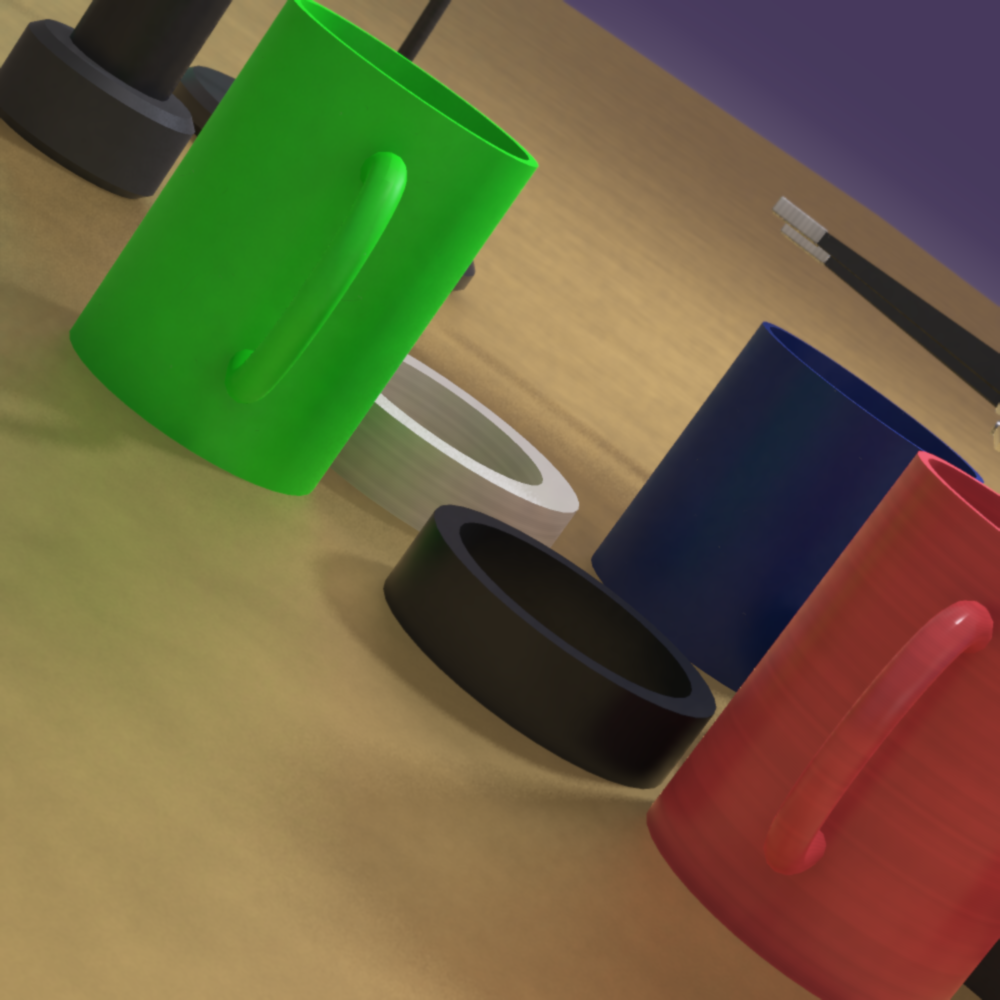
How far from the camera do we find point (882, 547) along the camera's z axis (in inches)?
23.10

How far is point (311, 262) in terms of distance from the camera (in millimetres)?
640

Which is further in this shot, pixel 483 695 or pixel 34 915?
pixel 483 695

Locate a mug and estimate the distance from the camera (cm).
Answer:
[268,231], 63.9 cm

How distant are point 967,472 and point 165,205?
31.0cm

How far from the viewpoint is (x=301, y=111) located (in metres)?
0.636

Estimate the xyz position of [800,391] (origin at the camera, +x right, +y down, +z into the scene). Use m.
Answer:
(0.096, -0.035, 0.786)

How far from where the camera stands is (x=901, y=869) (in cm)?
57.4

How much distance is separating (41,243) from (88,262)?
0.066 feet

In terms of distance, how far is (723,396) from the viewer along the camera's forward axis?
811 millimetres

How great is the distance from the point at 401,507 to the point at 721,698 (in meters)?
0.129

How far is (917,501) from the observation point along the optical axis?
584mm

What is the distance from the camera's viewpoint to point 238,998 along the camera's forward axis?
39.8cm

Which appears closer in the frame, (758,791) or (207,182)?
(758,791)

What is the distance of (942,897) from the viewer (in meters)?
0.577

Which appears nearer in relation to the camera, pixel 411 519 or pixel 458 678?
pixel 458 678

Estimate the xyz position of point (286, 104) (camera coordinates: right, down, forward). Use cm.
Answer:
(-5.5, -10.3, 63.8)
